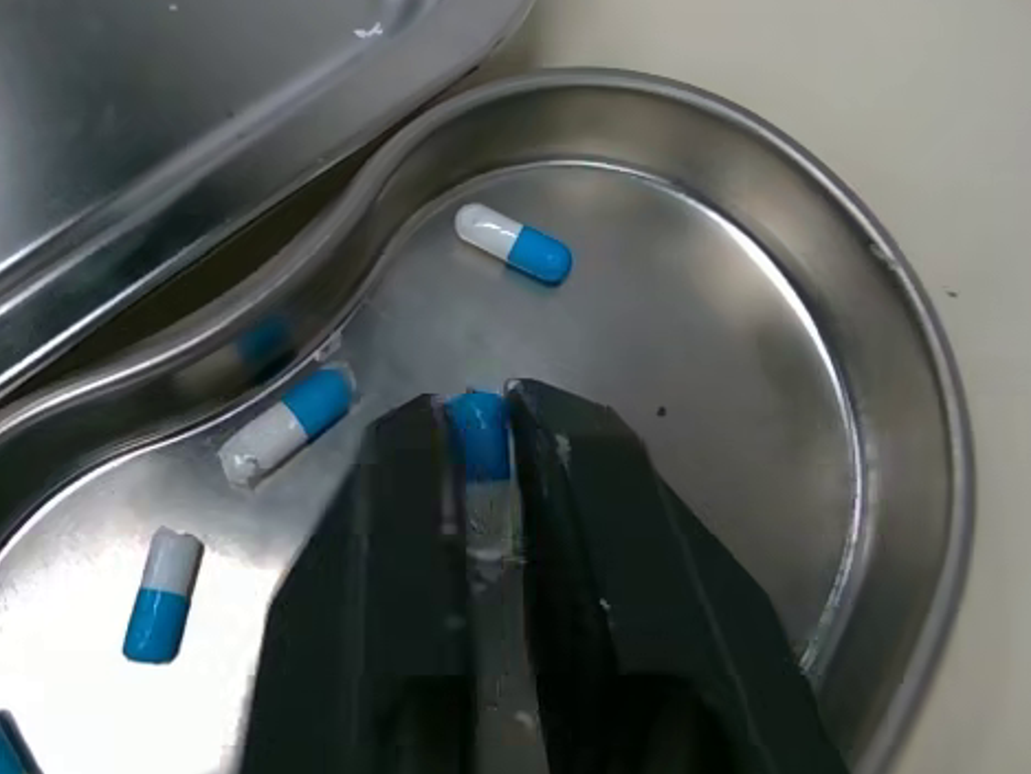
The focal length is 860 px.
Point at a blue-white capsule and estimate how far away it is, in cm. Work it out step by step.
Location: (530, 249)
Edge pixels: (457, 214), (569, 270)
Span in the image = sqrt((569 - 457)^2 + (270 - 214)^2) = 125 px
Actual span ≈ 2.2 cm
Depth = focal length * actual span / span in the image = 860 * 2.2 / 125 = 15.1 cm
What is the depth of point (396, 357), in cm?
14.5
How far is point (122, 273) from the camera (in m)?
0.123
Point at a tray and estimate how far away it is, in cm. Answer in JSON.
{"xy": [739, 308], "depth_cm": 15.0}
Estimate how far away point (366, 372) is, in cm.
14.4
